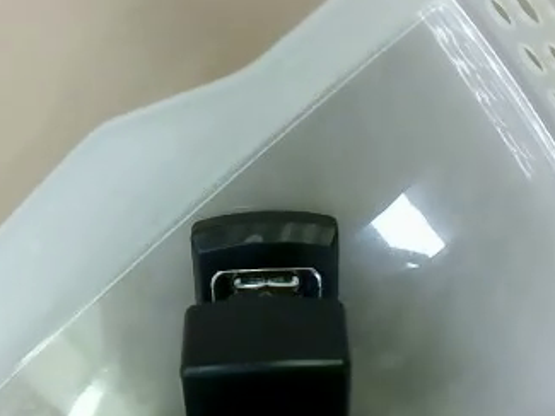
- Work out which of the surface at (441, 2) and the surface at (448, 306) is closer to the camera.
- the surface at (441, 2)
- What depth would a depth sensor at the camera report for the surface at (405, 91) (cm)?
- 13.8 cm
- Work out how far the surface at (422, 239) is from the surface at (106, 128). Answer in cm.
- 7.9 cm
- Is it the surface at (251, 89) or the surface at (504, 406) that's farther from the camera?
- the surface at (504, 406)
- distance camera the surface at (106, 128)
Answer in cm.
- 14.0 cm
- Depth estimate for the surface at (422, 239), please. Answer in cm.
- 14.7 cm
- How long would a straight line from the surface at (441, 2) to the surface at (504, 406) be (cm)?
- 10.9 cm
